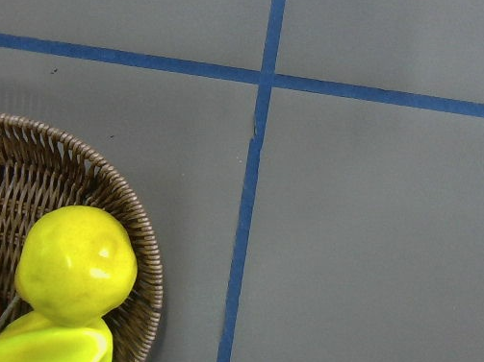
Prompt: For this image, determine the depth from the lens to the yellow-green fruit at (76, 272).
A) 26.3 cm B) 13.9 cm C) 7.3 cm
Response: A

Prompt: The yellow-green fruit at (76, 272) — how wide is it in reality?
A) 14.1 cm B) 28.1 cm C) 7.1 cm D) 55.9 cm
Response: C

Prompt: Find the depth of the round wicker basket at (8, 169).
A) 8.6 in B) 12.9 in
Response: B

